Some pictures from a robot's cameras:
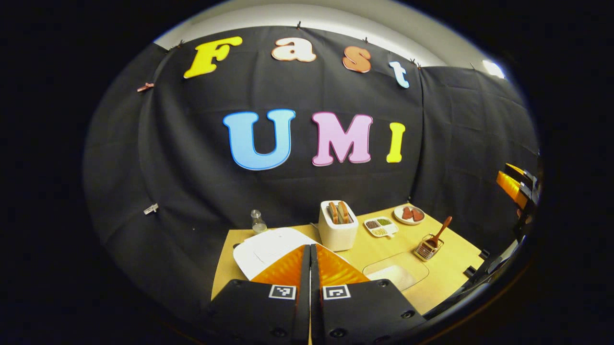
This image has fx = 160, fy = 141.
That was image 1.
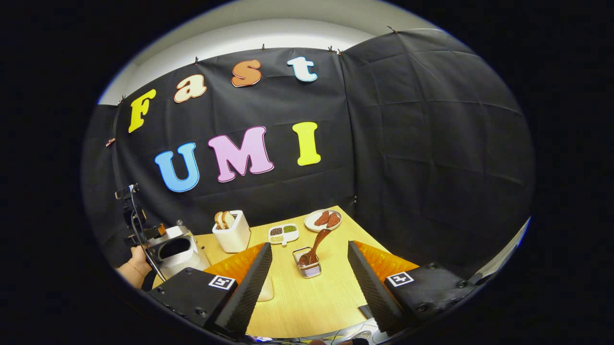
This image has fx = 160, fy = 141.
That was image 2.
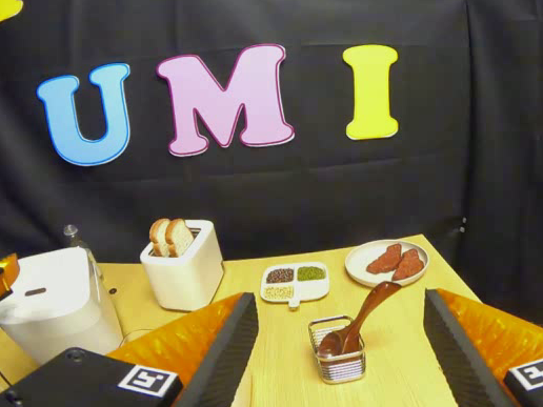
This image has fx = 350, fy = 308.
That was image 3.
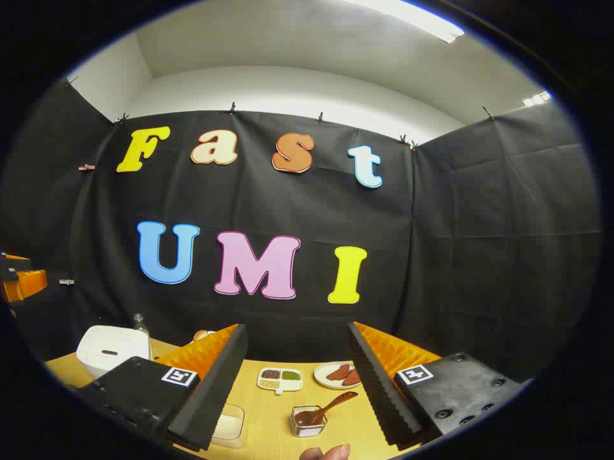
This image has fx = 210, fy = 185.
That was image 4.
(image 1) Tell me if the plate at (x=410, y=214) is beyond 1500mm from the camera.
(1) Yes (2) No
2
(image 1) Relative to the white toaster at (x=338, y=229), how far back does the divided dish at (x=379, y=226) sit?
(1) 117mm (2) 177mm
2
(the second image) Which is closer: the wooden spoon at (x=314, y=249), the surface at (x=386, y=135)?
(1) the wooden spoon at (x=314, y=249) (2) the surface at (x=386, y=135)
1
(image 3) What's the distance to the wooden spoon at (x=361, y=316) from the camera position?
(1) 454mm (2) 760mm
1
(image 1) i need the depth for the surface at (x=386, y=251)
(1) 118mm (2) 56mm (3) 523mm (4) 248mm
3
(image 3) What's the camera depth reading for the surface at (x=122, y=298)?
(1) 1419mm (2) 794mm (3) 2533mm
2
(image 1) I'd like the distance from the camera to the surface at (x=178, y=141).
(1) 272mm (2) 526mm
2
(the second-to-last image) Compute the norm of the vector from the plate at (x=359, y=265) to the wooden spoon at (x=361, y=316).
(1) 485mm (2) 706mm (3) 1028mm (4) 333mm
4
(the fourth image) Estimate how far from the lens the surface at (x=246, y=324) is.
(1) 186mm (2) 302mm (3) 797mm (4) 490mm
3
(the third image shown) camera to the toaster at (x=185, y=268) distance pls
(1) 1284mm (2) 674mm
2
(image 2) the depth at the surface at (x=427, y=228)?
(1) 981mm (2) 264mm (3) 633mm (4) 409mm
3
